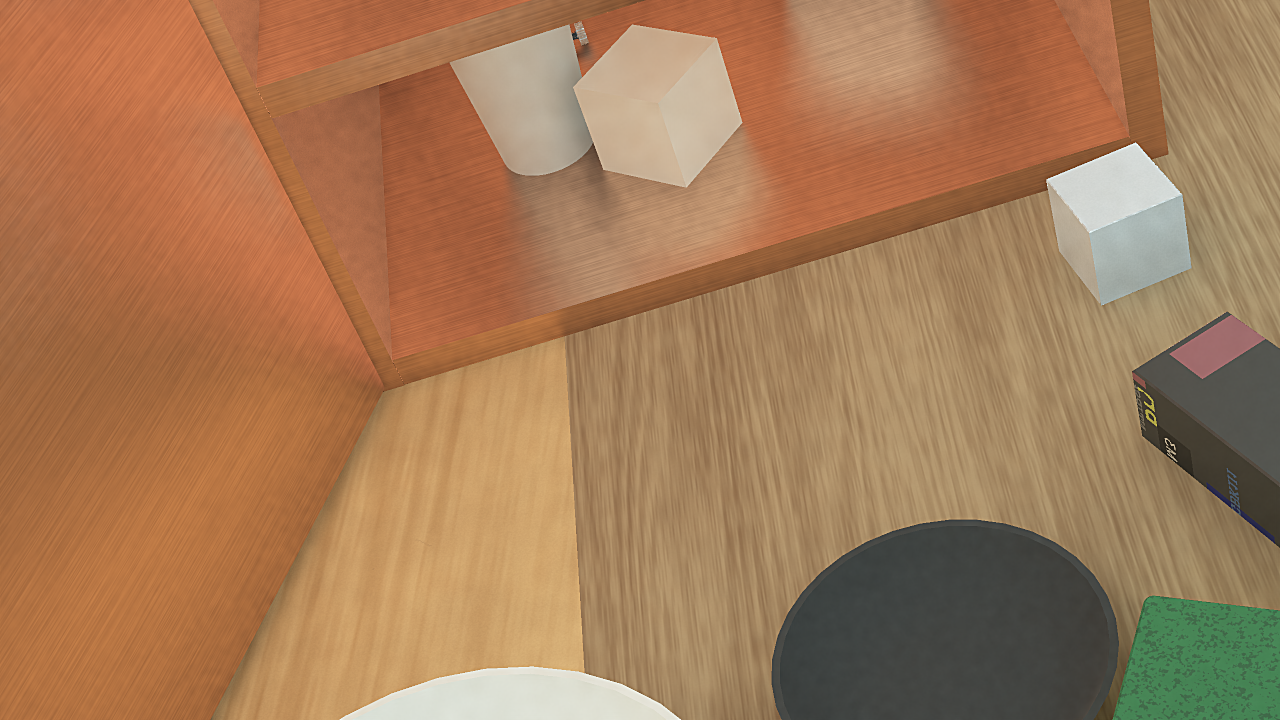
- i need the depth for the point at 713,73
(Unit: metres) Round it. Leave out the unit.
= 0.93
- Depth reading at the block @ 1119,223 (metres)? Round it. Leave out the unit.
= 0.80
- From the camera's viewpoint, is the point at 342,184 closer in than the point at 139,510? Write 1 for yes and 0 for no.
= 0
- what depth is the cube @ 659,104 at
(Unit: metres) Round it. Leave out the unit.
= 0.90
- quick q: the point at 367,216 under 0.44 metres from the cam? Write 1 for yes and 0 for no.
= 0
